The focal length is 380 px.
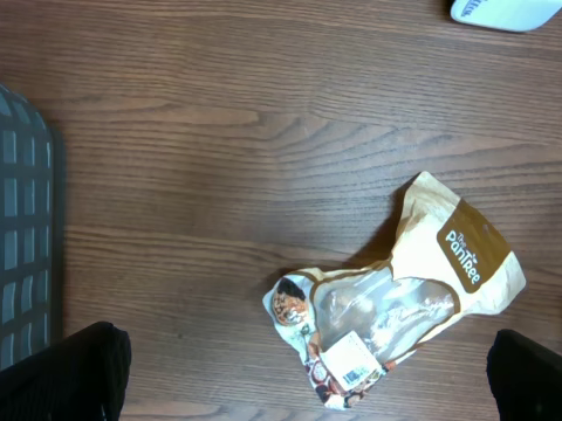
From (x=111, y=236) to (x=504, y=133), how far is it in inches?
15.28

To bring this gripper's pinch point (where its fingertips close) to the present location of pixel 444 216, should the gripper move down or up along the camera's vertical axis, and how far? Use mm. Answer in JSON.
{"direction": "up", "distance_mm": 28}

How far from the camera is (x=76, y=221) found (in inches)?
14.40

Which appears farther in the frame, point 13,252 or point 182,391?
point 182,391

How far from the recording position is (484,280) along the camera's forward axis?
32.6cm

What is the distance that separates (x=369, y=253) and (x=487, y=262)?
10.5 centimetres

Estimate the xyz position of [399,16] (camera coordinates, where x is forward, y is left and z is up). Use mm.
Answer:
(354, -114, 185)

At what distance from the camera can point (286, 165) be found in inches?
14.19

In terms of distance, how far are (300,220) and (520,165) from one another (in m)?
0.22

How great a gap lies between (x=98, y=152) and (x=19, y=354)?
17.8 centimetres

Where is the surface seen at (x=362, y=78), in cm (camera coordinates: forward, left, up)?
(35.7, -7.8, 12.5)

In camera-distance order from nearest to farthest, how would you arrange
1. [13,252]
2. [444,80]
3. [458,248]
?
[13,252] < [458,248] < [444,80]

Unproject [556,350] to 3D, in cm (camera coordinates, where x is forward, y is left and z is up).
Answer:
(36.1, -27.8, -14.1)

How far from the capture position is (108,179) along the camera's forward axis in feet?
1.19

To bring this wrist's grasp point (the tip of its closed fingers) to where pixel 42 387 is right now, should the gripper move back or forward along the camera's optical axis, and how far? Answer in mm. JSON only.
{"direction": "back", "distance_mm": 23}

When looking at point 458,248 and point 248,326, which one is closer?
point 458,248

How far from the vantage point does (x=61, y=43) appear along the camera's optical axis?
361 millimetres

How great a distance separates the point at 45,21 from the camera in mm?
361

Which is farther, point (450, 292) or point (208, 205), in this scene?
point (208, 205)

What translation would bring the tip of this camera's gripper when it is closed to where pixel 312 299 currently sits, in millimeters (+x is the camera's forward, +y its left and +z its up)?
(230, -22, -43)

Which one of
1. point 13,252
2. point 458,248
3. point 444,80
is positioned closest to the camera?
point 13,252

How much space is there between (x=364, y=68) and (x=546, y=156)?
0.20 meters

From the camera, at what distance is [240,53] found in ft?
1.18

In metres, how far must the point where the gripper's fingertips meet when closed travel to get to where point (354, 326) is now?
0.25

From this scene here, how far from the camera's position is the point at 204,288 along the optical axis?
14.39 inches

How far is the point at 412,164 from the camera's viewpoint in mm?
358

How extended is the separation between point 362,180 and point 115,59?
256 mm
